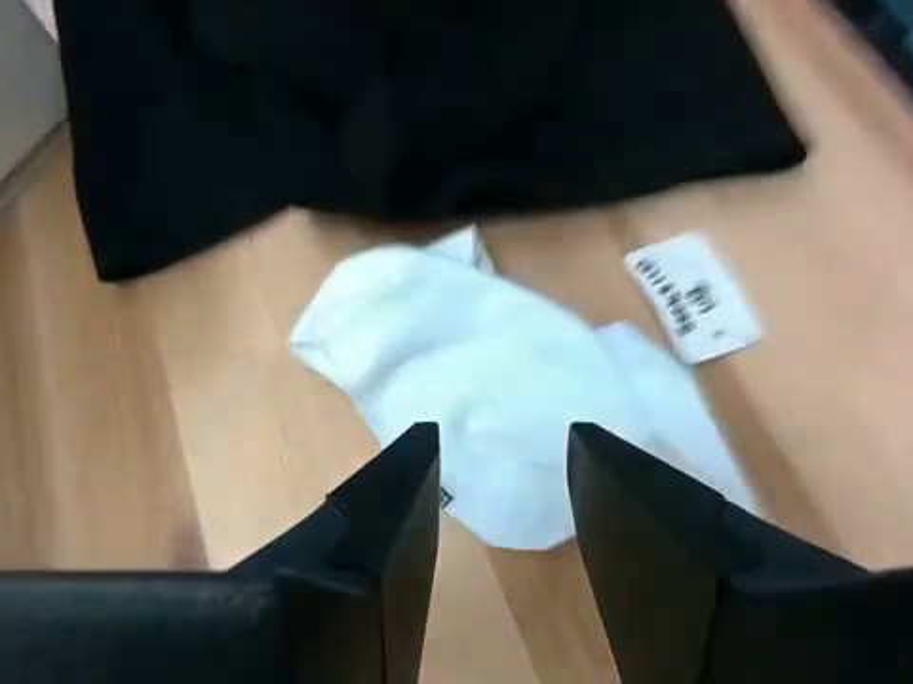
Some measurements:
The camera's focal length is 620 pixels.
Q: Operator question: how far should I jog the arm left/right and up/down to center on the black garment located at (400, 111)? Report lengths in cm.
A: Move 2.7 cm to the left and 6.0 cm up.
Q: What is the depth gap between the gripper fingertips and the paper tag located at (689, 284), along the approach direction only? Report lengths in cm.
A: Roughly 12.6 cm ahead of the tips.
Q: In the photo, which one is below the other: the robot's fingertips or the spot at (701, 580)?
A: The spot at (701, 580) appears below the robot's fingertips in the photo.
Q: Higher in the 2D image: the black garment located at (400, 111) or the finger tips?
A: In the 2D image, the black garment located at (400, 111) appears higher than the finger tips.
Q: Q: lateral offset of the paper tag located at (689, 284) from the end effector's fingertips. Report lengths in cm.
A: Something like 7.9 cm to the right.
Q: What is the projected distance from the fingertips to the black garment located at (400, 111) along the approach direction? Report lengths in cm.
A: That'd be 13.2 cm.
